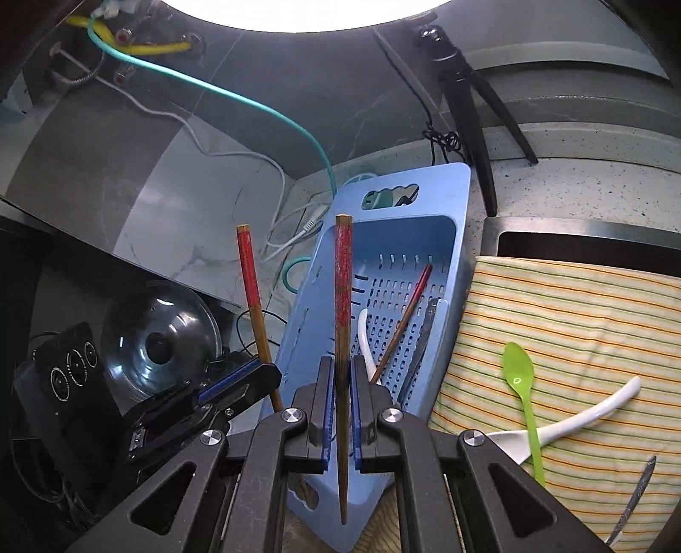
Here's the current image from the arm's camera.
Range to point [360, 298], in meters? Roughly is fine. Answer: 0.34 meters, roughly.
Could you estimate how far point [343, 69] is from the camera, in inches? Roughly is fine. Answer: Around 9 inches.
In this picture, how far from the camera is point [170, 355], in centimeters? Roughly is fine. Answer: Close to 47 centimeters.
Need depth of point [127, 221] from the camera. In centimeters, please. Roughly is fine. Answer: Looks like 31 centimeters.
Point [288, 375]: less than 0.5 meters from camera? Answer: yes
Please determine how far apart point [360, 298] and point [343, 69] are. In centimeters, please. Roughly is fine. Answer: About 30 centimeters apart.
